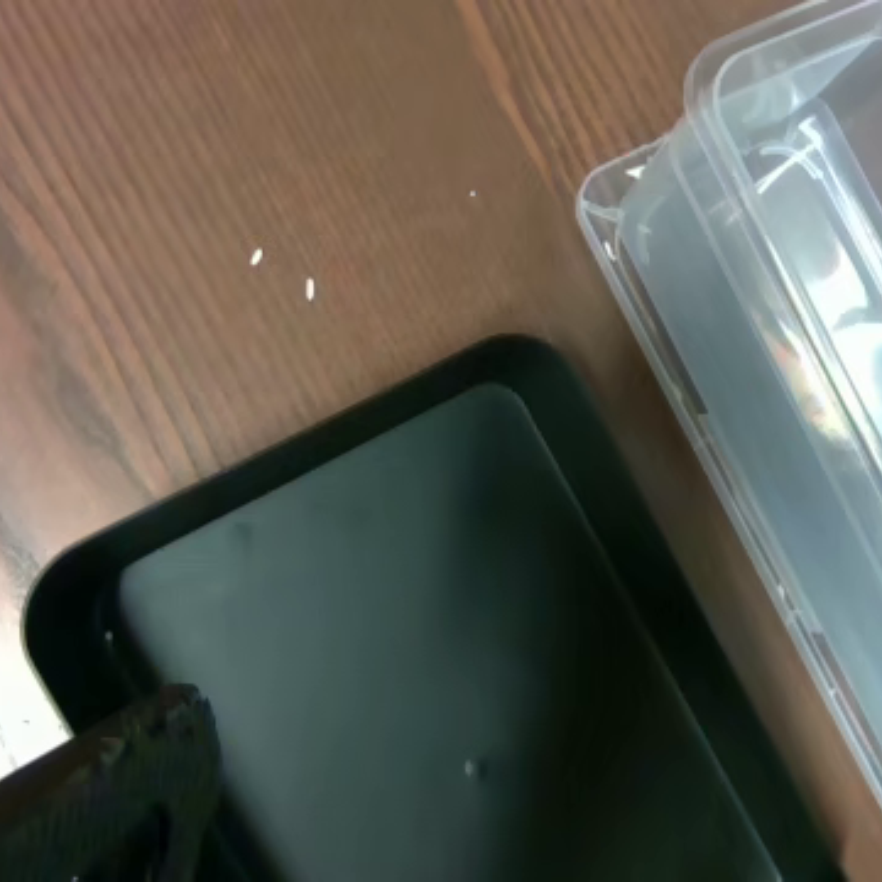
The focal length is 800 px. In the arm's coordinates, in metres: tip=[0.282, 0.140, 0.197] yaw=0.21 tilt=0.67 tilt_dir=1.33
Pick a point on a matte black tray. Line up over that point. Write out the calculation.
Matte black tray: pixel (407, 589)
Going straight down, the gripper lands at: (366, 606)
Offset right in the picture ≈ 0.015 m
Offset up in the picture ≈ 0.007 m
Picture right, in the arm's axes = (cos(yaw), sin(yaw)) = (cos(0.21), sin(0.21)) = (0.978, 0.208)
Picture up, in the arm's axes = (-sin(yaw), cos(yaw)) = (-0.208, 0.978)
Move = offset right * picture right + offset up * picture up = 0.015 * (0.978, 0.208) + 0.007 * (-0.208, 0.978) = (0.013, 0.010) m
New position = tip + move = (0.282, 0.140) + (0.013, 0.010) = (0.295, 0.150) m
Distance to move = sqrt(0.013^2 + 0.010^2) = 0.016 m
Lined up before moving (within 0.02 m)? 0.016 < 0.02, so yes
